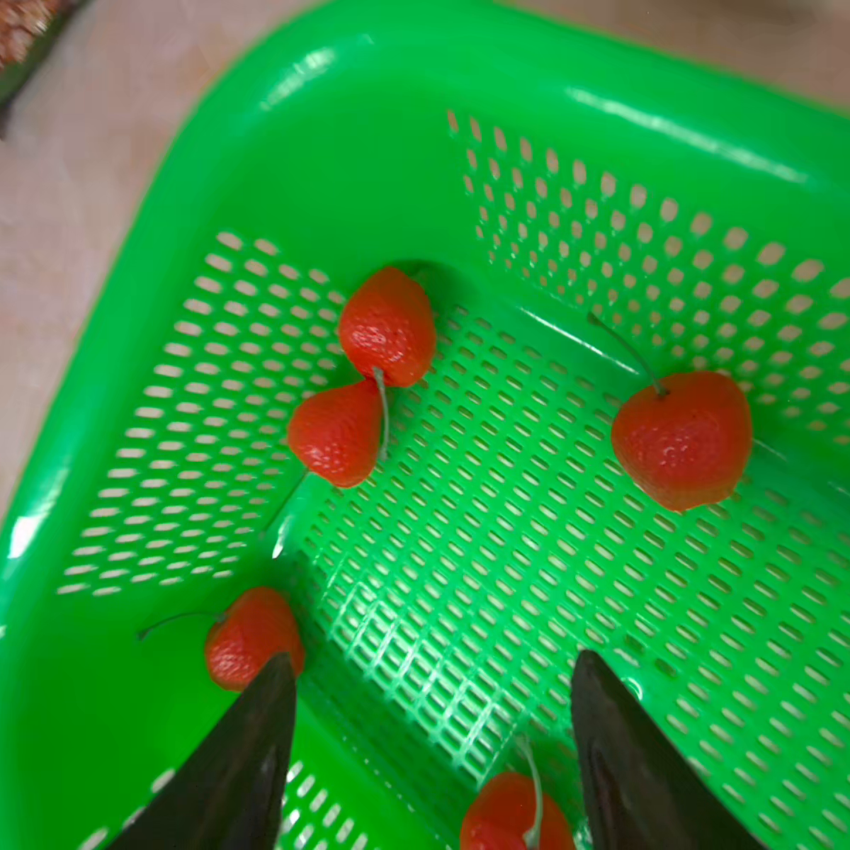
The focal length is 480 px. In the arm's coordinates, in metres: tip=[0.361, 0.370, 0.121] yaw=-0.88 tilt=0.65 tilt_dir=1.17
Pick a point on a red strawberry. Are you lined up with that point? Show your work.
Red strawberry: pixel (682, 435)
Going straight down, the gripper lands at: (510, 578)
Error right in the image ~ 0.058 m
Error up in the image ~ 0.050 m
Image right, in the arm's axes = (cos(yaw), sin(yaw)) = (cos(-0.88), sin(-0.88)) = (0.637, -0.771)
Image up, in the arm's axes = (-sin(yaw), cos(yaw)) = (0.771, 0.637)
Move = error right * image right + error up * image up = 0.058 * (0.637, -0.771) + 0.050 * (0.771, 0.637) = (0.075, -0.013) m
New position = tip + move = (0.361, 0.370) + (0.075, -0.013) = (0.436, 0.357) m
Distance to move = sqrt(0.075**2 + (-0.013)**2) = 0.076 m
Lined up (within 0.02 m)? 0.076 >= 0.02, so no
